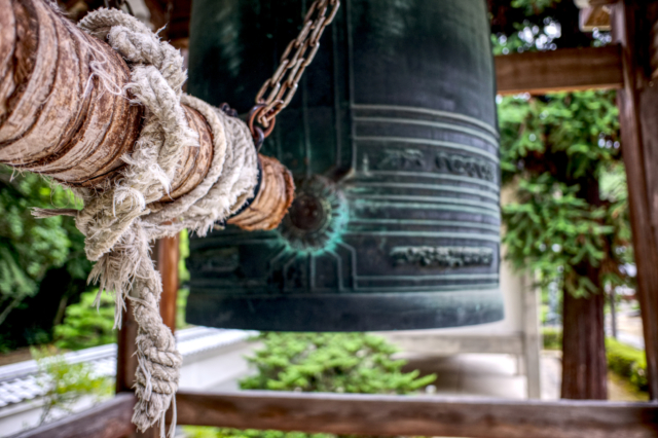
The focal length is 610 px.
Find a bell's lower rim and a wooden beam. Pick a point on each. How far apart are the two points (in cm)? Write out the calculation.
Bell's lower rim: pixel (344, 311), depth ≈ 173.9 cm
Wooden beam: pixel (559, 70), depth ≈ 273.5 cm
Difference in the image plane ≈ 135.7 cm
Depth difference = 273.5 − 173.9 = 99.6 cm
Distance = √(difference in the image plane² + depth difference²) = √(135.7² + 99.6²) = 168.3 cm
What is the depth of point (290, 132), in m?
1.799
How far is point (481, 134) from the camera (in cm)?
190.7
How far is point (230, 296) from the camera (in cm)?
183.2
